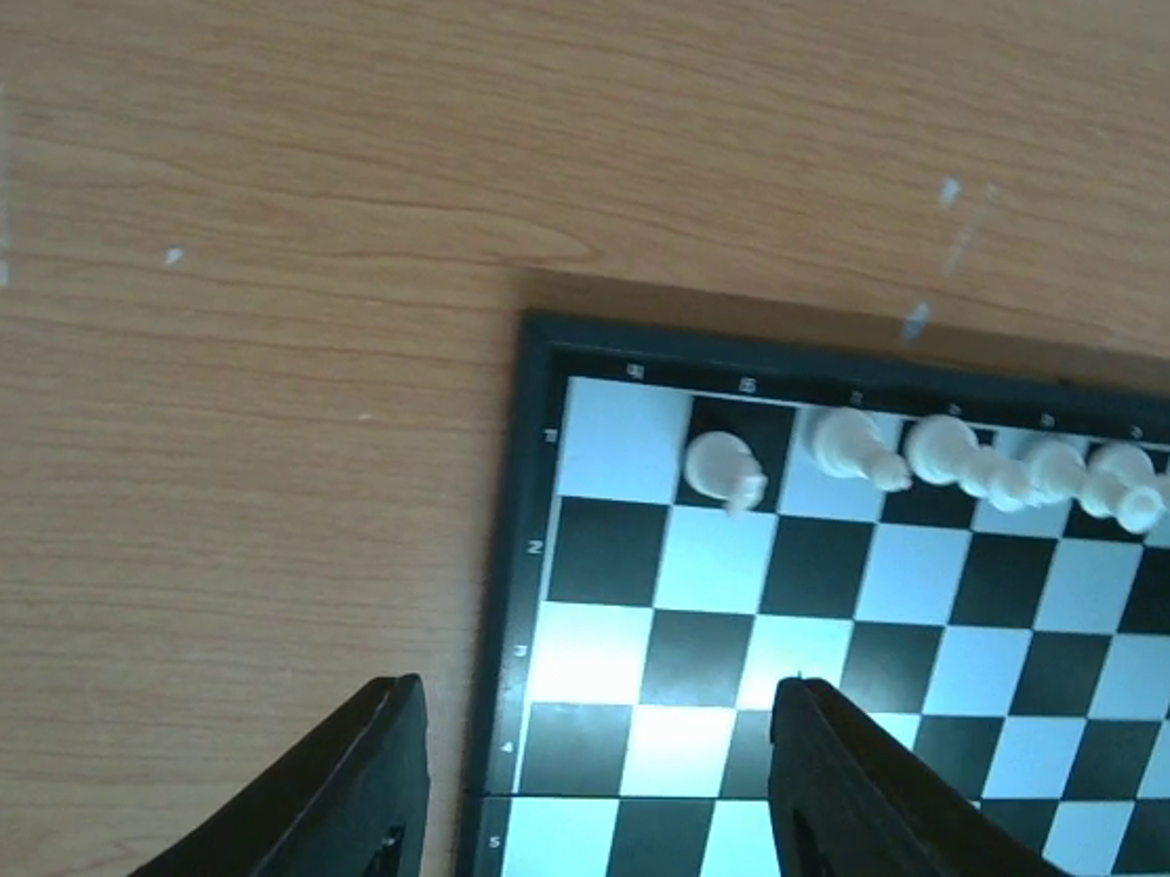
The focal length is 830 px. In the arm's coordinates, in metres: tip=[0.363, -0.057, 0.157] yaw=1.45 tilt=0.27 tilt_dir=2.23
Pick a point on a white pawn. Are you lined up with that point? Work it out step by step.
White pawn: at (849, 449)
Spot straight below the gripper: (508, 447)
Offset right in the picture ≈ 0.089 m
Offset up in the picture ≈ -0.001 m
Picture right, in the arm's axes = (cos(yaw), sin(yaw)) = (cos(1.45), sin(1.45)) = (0.121, 0.993)
Picture up, in the arm's axes = (-sin(yaw), cos(yaw)) = (-0.993, 0.121)
Move = offset right × picture right + offset up × picture up = 0.089 × (0.121, 0.993) + (-0.001) × (-0.993, 0.121) = (0.012, 0.088) m
New position = tip + move = (0.363, -0.057) + (0.012, 0.088) = (0.375, 0.031) m
Distance to move = √(0.012² + 0.088²) = 0.089 m
Lined up (within 0.02 m)? 0.089 ≥ 0.02, so no
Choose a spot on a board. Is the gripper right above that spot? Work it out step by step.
Board: at (1063, 663)
Spot straight below the gripper: (508, 447)
Offset right in the picture ≈ 0.177 m
Offset up in the picture ≈ -0.083 m
Picture right, in the arm's axes = (cos(yaw), sin(yaw)) = (cos(1.45), sin(1.45)) = (0.121, 0.993)
Picture up, in the arm's axes = (-sin(yaw), cos(yaw)) = (-0.993, 0.121)
Move = offset right × picture right + offset up × picture up = 0.177 × (0.121, 0.993) + (-0.083) × (-0.993, 0.121) = (0.104, 0.166) m
New position = tip + move = (0.363, -0.057) + (0.104, 0.166) = (0.467, 0.109) m
Distance to move = √(0.104² + 0.166²) = 0.196 m
Lined up (within 0.02 m)? 0.196 ≥ 0.02, so no
